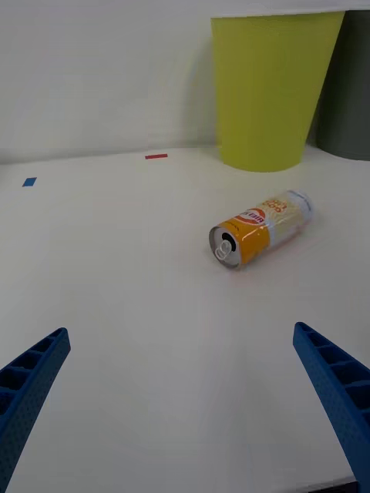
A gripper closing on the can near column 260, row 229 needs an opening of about 5.3 centimeters.
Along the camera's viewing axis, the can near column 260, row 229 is 33.0 centimeters out.
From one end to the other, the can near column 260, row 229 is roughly 13.7 centimeters.
